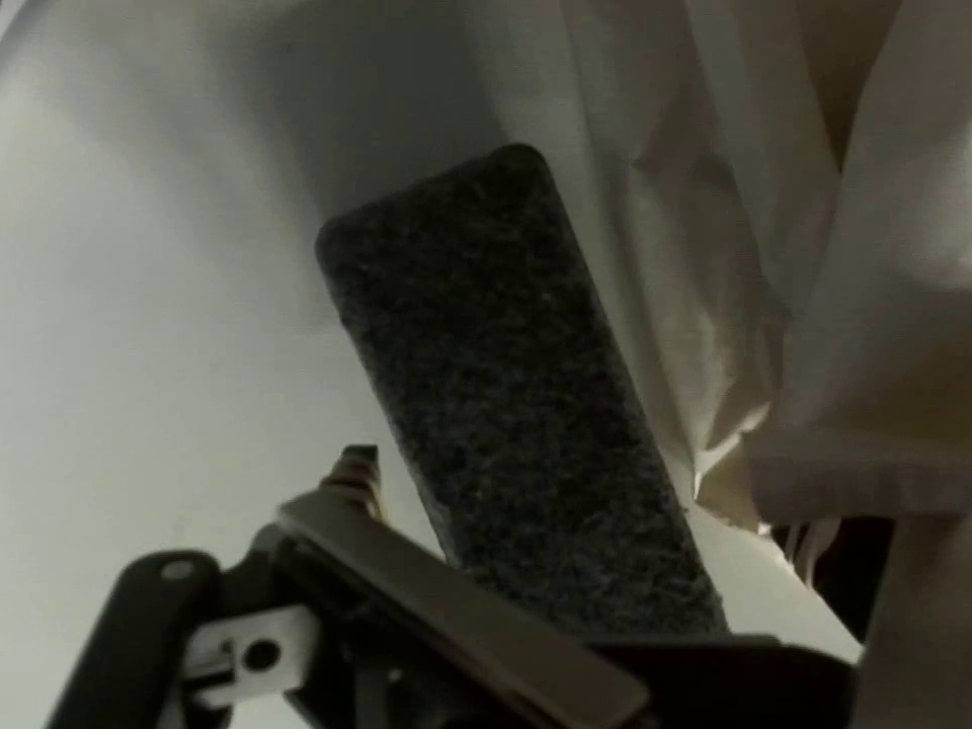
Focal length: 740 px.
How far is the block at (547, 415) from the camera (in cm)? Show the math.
Physical size ≈ 5.0 cm
Endpoints: (411, 470), (630, 382)
Size in the image = √((630 − 411)² + (470 − 382)²) = 236 px
Depth = focal length × physical size ÷ size in the image = 740 × 5.0 ÷ 236 = 15.7 cm
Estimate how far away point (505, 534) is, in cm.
15.7
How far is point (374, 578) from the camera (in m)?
0.098
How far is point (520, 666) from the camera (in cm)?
8.0
